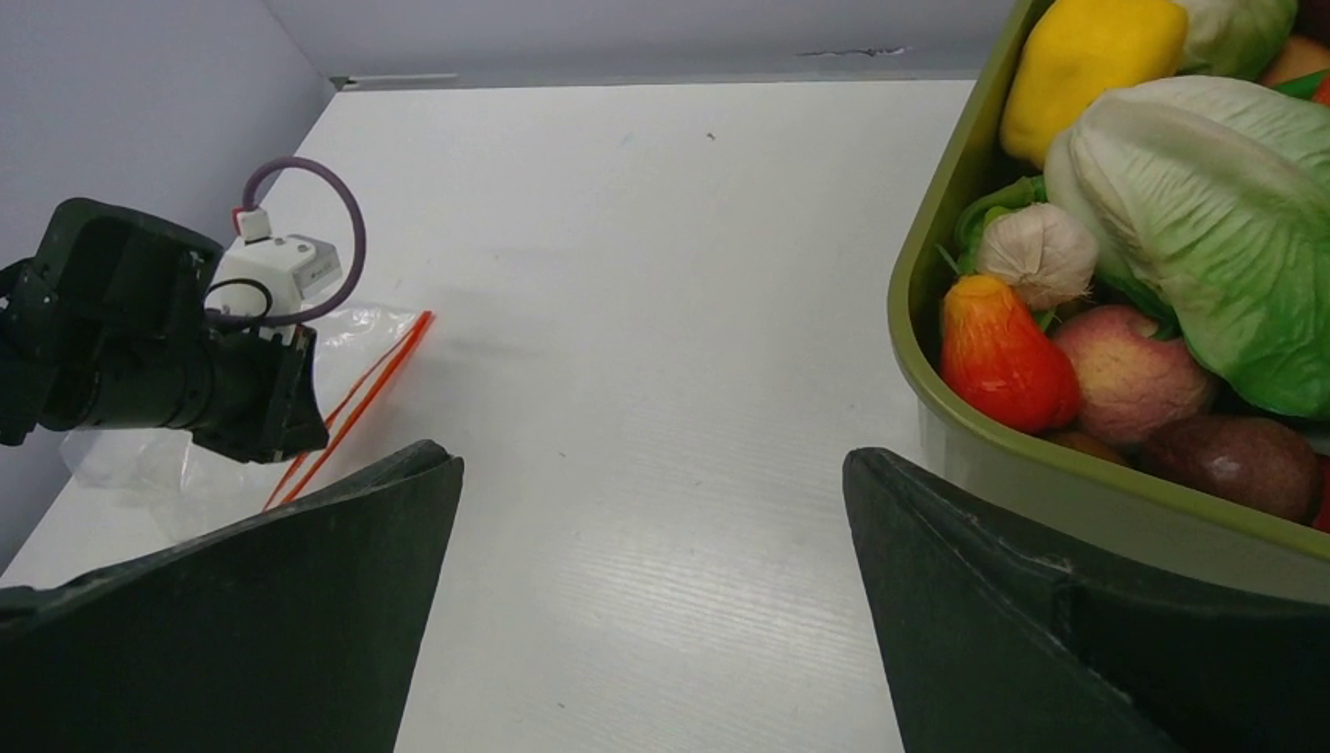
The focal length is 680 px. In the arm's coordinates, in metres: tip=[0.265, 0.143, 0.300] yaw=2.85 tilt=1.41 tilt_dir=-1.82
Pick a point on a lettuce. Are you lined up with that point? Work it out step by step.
Lettuce: pixel (1189, 163)
Going straight down, the gripper lands at: (801, 651)
Gap right in the picture ~ 0.196 m
Gap up in the picture ~ 0.155 m
Picture right, in the arm's axes = (cos(yaw), sin(yaw)) = (cos(2.85), sin(2.85)) = (-0.958, 0.287)
Picture up, in the arm's axes = (-sin(yaw), cos(yaw)) = (-0.287, -0.958)
Move = gap right * picture right + gap up * picture up = 0.196 * (-0.958, 0.287) + 0.155 * (-0.287, -0.958) = (-0.232, -0.092) m
Target = tip + move = (0.265, 0.143) + (-0.232, -0.092) = (0.033, 0.051) m
Distance to move = sqrt((-0.232)**2 + (-0.092)**2) = 0.250 m
Lined up (within 0.02 m)? 0.250 >= 0.02, so no
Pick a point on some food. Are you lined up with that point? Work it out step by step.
Food: pixel (1009, 372)
Going straight down, the gripper lands at: (801, 651)
Gap right in the picture ~ 0.113 m
Gap up in the picture ~ 0.084 m
Picture right, in the arm's axes = (cos(yaw), sin(yaw)) = (cos(2.85), sin(2.85)) = (-0.958, 0.287)
Picture up, in the arm's axes = (-sin(yaw), cos(yaw)) = (-0.287, -0.958)
Move = gap right * picture right + gap up * picture up = 0.113 * (-0.958, 0.287) + 0.084 * (-0.287, -0.958) = (-0.132, -0.048) m
Target = tip + move = (0.265, 0.143) + (-0.132, -0.048) = (0.133, 0.095) m
Distance to move = sqrt((-0.132)**2 + (-0.048)**2) = 0.140 m
Lined up (within 0.02 m)? 0.140 >= 0.02, so no
